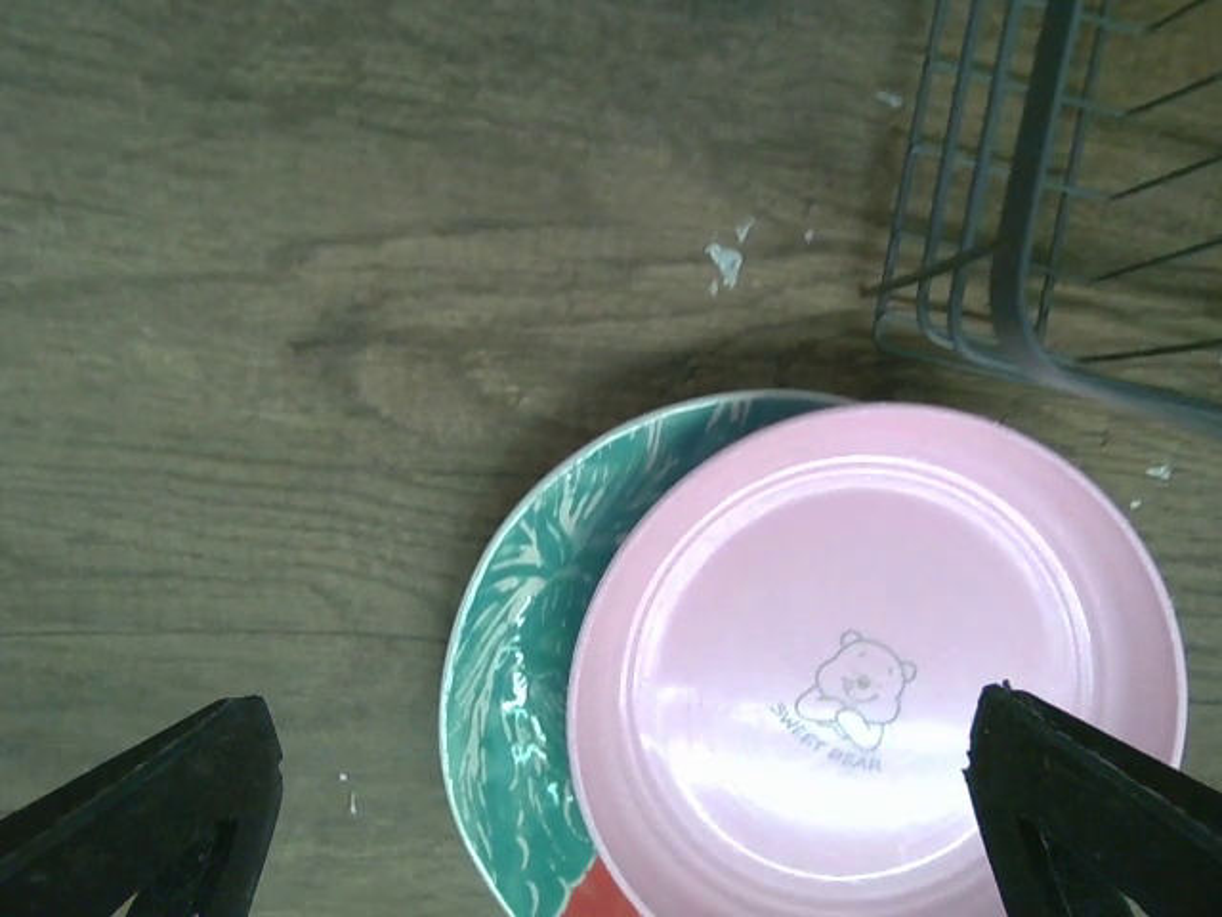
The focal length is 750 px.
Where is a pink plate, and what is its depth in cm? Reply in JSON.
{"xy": [799, 629], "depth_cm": 25.5}
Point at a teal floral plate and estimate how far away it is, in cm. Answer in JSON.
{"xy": [541, 568], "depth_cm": 24.5}
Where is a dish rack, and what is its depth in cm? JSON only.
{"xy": [1054, 249], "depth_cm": 28.1}
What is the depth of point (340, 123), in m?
0.247
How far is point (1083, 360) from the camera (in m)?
0.286
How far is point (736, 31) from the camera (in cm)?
26.3
